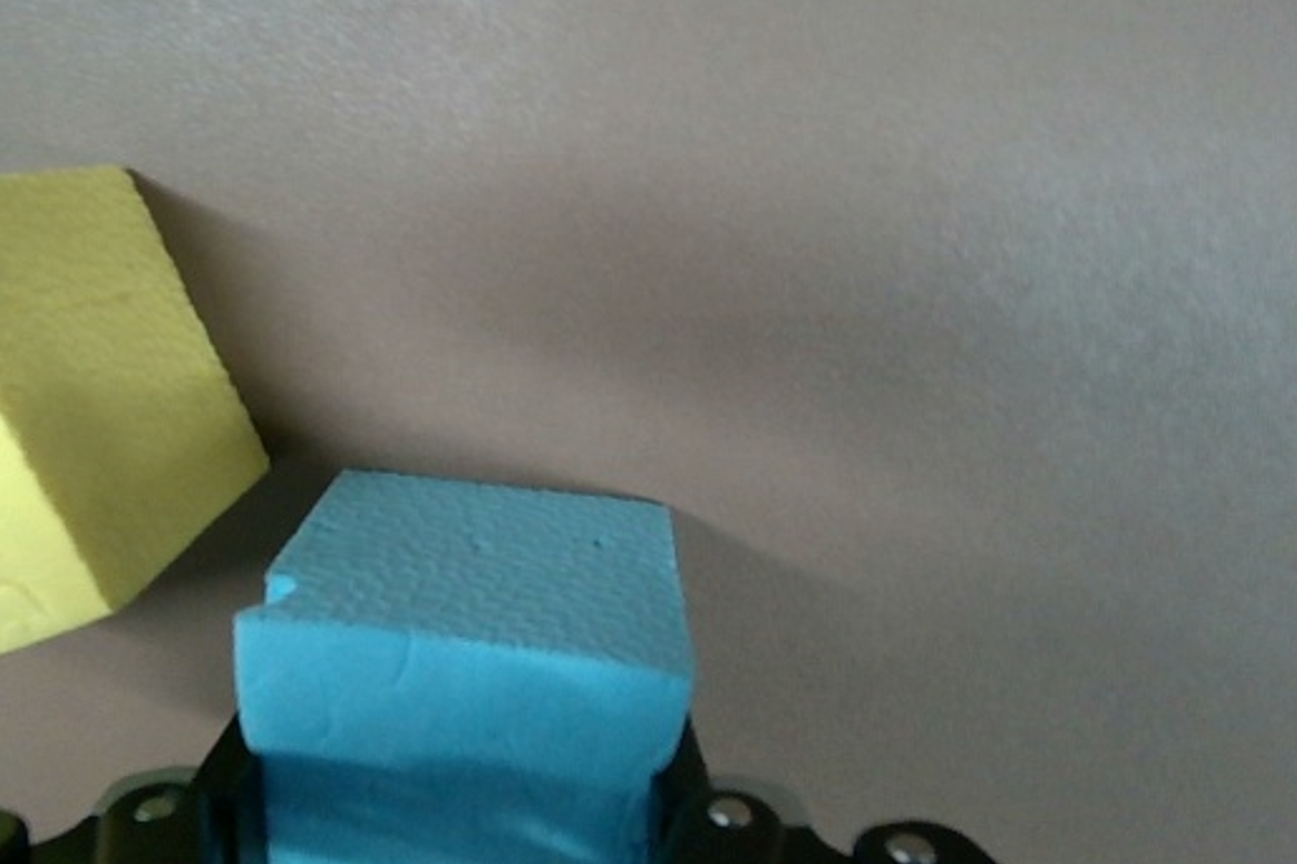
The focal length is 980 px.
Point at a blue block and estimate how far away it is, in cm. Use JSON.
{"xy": [467, 666], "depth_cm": 12.4}
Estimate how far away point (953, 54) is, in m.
0.154
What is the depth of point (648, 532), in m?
0.165
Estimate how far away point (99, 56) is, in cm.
16.6
